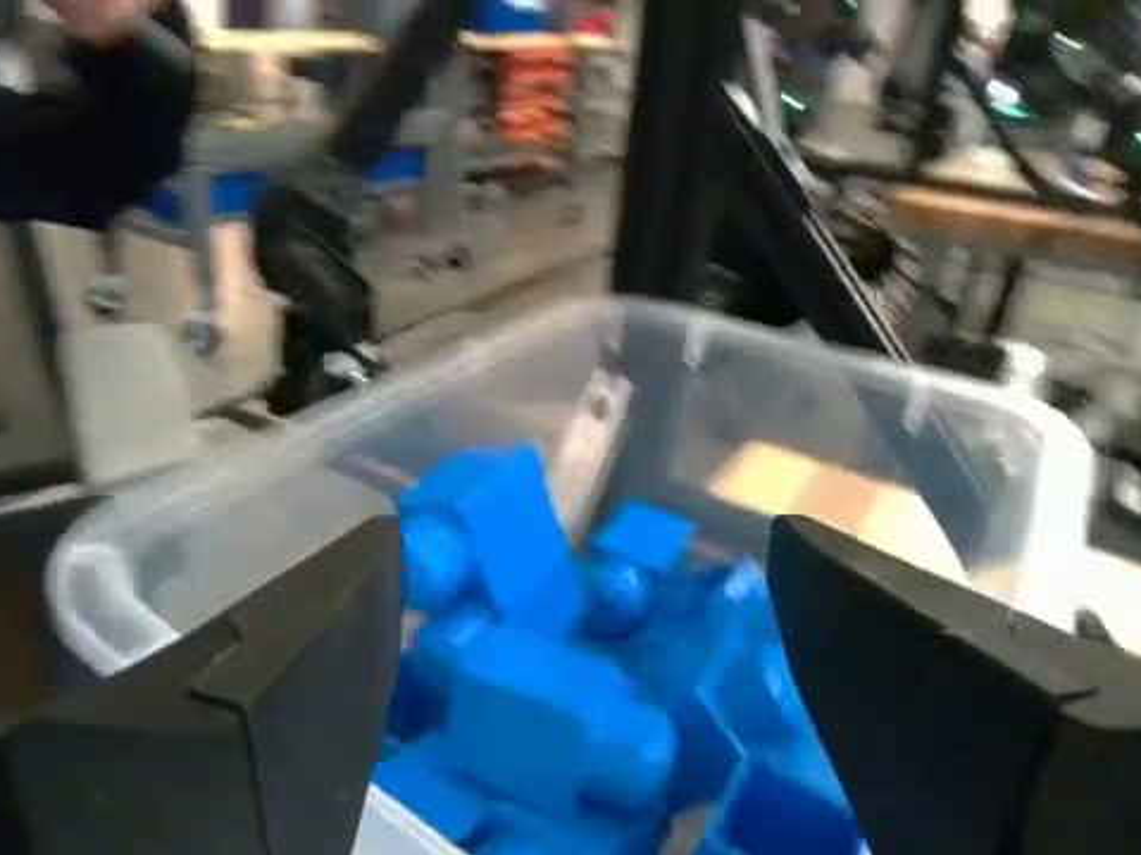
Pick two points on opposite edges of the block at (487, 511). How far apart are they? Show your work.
True span ~ 5.2 cm
Edge pixels: (482, 451), (496, 618)
Span in pixels = sqrt((496 - 482)**2 + (618 - 451)**2) = 168 px
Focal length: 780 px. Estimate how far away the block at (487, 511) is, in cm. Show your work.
Depth = focal length * true span / span in pixels = 780 * 5.2 / 168 = 24.1 cm
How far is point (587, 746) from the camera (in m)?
0.194
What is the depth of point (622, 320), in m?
0.335
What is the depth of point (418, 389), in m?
0.250
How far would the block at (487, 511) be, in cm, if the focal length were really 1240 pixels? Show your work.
Depth = focal length * true span / span in pixels = 1240 * 5.2 / 168 = 38.4 cm
